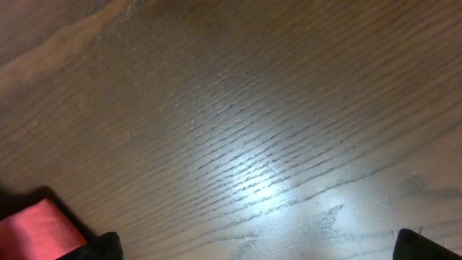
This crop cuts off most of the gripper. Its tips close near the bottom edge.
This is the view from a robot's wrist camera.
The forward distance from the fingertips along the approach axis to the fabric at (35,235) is 101 millimeters.
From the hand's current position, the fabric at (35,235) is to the left.
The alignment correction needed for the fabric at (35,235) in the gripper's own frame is 180 millimeters to the left and 83 millimeters down.
